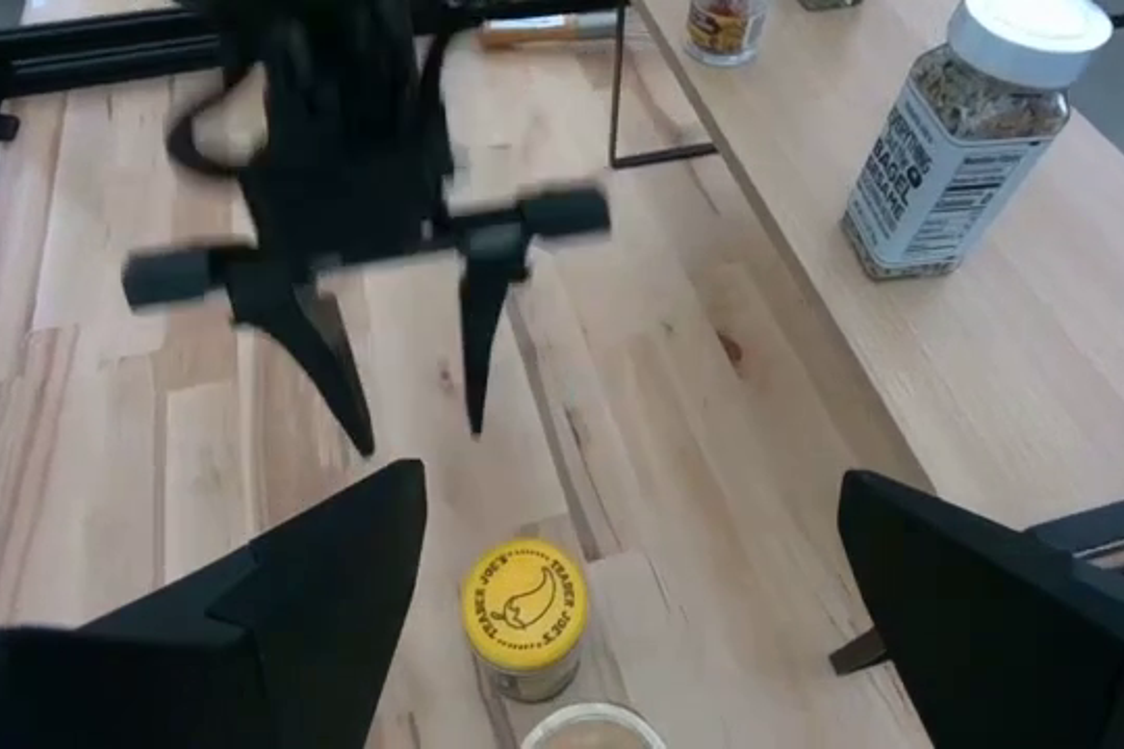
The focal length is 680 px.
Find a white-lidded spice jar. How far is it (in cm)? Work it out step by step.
Position in the image: (979, 115)
Endpoints: (907, 84), (1028, 173)
Size in pixels = sqrt((1028 - 907)^2 + (173 - 84)^2) = 150 px
Physical size ≈ 5.4 cm
Depth = focal length * physical size / size in pixels = 680 * 5.4 / 150 = 24.5 cm
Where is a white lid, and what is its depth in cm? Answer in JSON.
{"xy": [1031, 40], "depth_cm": 20.4}
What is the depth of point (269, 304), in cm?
25.4
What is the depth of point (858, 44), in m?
0.390
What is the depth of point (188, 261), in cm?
24.7
